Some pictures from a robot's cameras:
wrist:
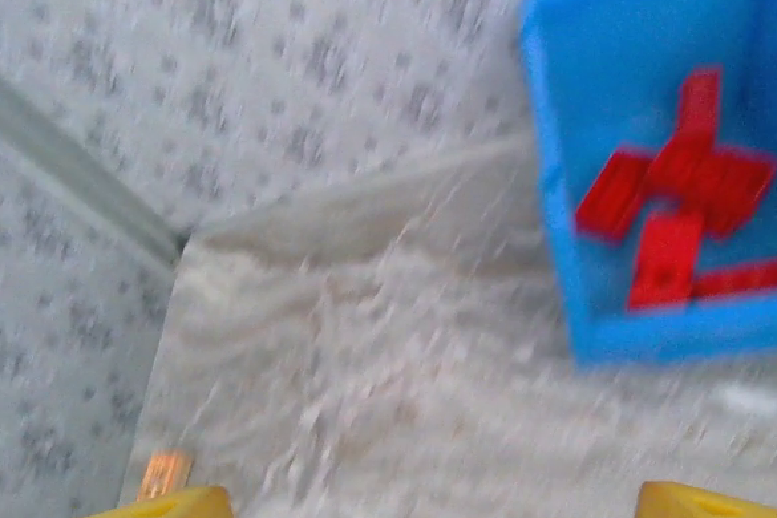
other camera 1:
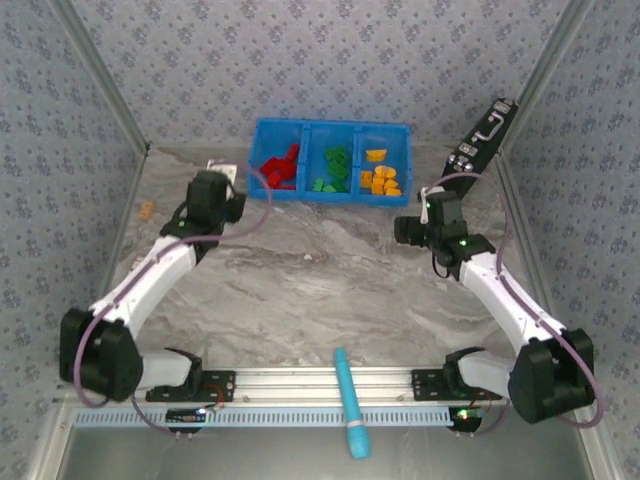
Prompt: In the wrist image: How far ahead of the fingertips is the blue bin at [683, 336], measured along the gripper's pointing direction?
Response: 0.16 meters

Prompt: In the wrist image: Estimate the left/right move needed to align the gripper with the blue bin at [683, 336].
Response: 0.13 meters right

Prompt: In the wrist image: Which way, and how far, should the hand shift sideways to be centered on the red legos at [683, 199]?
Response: 0.16 meters right

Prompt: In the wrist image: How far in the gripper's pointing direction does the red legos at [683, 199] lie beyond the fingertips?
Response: 0.26 meters

